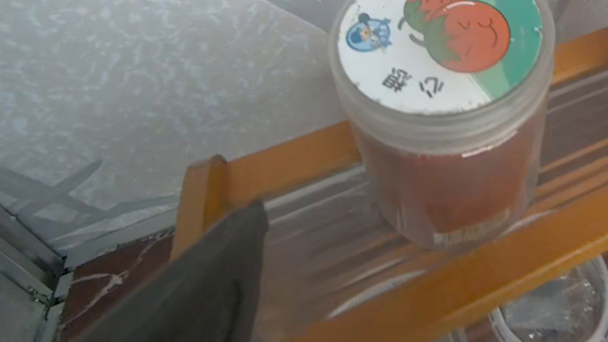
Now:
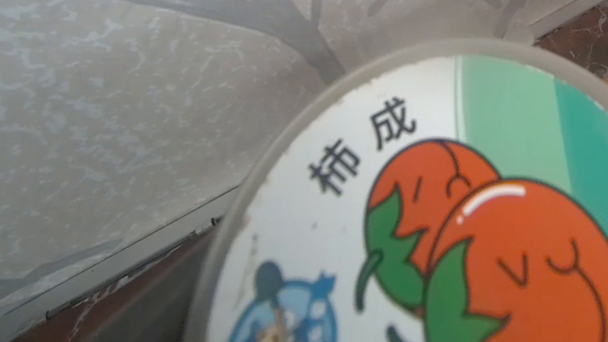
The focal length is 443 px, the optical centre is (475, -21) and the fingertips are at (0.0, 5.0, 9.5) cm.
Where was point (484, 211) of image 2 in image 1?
[455, 8]
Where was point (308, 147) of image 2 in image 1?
out of view
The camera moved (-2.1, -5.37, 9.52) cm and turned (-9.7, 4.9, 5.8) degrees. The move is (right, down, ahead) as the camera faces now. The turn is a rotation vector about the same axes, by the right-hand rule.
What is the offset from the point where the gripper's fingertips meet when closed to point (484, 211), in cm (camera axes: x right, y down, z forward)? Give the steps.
In image 1: (455, 8)
Lens distortion: small
With the camera's turn undone = (455, 8) rotated by (9.7, -4.9, -5.8) degrees = (416, -63)
Shift in y = -63 - 211 = -274 px
Pixels from centre = -63 - (-21) = -42 px
Depth = (focal length * move down - pixels from centre * move ahead) / shift = (443 * (-5.37) - (-42) * 9.52) / (-274) = (-2378.91 - (-399.84)) / (-274) = -1979.07 / (-274) = 7.2 cm
Right of the camera: about 0.1 cm
Down from the camera: about 3.6 cm
Offset = (right, down, depth) - fingertips = (0.1, 3.6, 7.2) - (0.0, 5.0, 9.5) = (0.1, -1.4, -2.3) cm
If I closed now, would that point be between the fingertips? no
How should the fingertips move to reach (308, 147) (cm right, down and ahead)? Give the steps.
In image 1: out of view, so can't triangulate
Depth by eye: about 8.0 cm
Right of the camera: about -3.0 cm
Down from the camera: about 2.8 cm
Offset = (right, down, depth) - fingertips = (-3.0, 2.8, 8.0) - (0.0, 5.0, 9.5) = (-3.0, -2.2, -1.5) cm
If I closed now, would that point be between the fingertips? no
